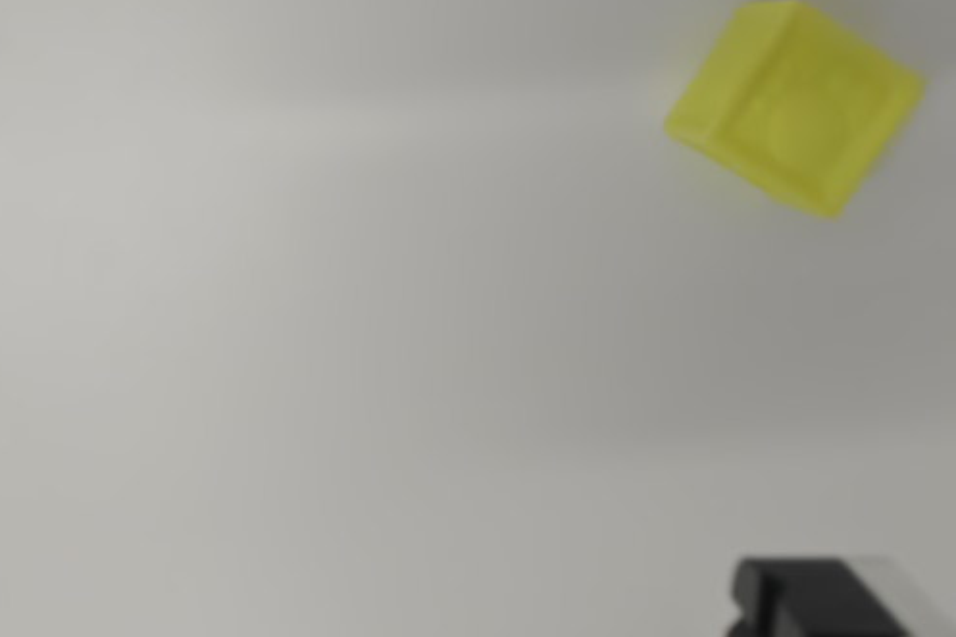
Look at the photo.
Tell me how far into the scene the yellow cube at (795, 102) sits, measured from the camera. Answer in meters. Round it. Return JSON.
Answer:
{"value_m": 0.32}
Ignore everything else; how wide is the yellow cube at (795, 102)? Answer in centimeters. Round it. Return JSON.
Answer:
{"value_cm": 7}
